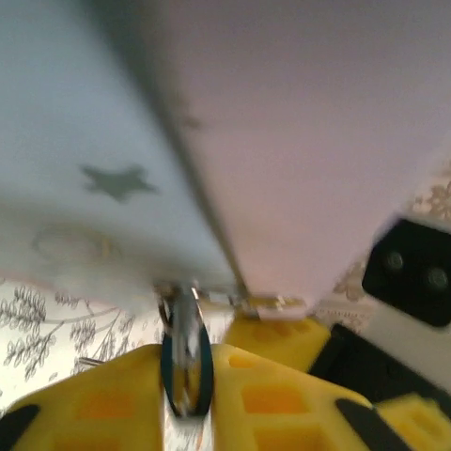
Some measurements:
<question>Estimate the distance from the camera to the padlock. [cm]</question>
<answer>7.6 cm</answer>
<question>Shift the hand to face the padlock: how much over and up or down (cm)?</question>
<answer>0.1 cm to the left, then 1.7 cm up</answer>
